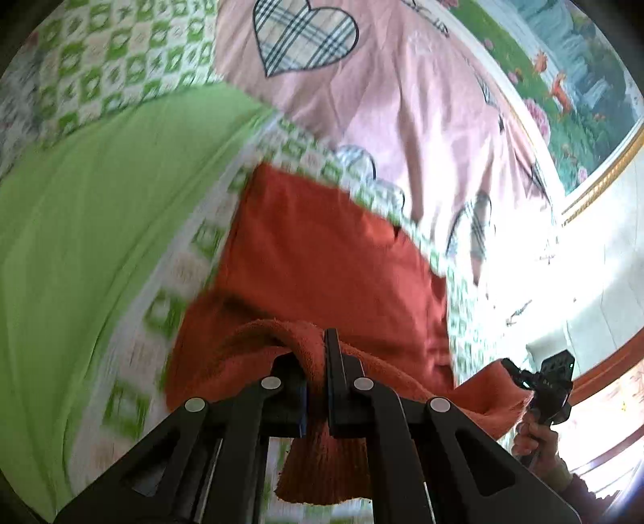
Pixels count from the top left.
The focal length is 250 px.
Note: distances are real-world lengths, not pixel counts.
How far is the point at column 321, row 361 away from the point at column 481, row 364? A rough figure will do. Straight line: 28in.
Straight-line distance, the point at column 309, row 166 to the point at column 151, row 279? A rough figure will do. They're about 13in apart.
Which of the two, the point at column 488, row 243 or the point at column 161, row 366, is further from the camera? The point at column 488, row 243 is the farther one.
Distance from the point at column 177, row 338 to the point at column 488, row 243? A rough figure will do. ~30in
